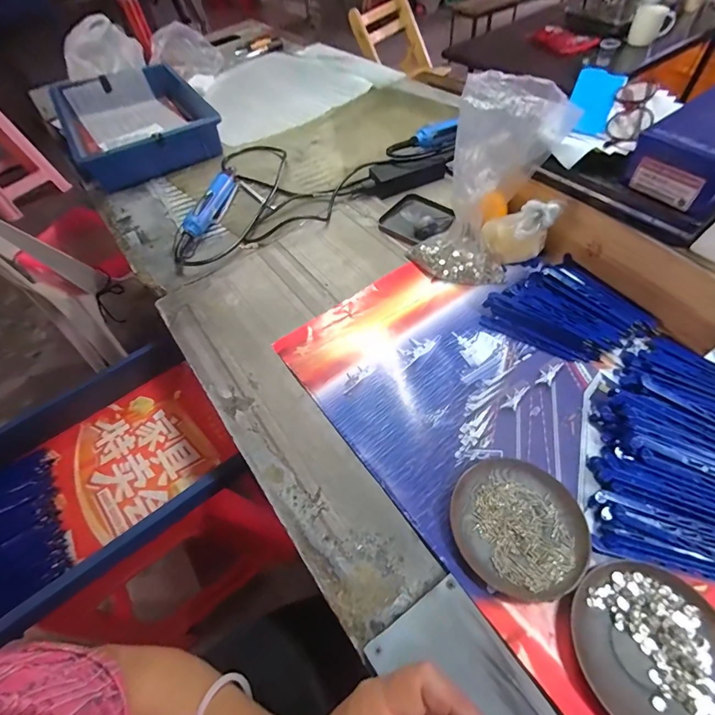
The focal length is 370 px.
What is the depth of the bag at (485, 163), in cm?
48.4
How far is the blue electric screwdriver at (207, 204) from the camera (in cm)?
67.8
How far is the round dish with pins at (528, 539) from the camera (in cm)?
34.1
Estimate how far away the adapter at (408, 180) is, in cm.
66.0
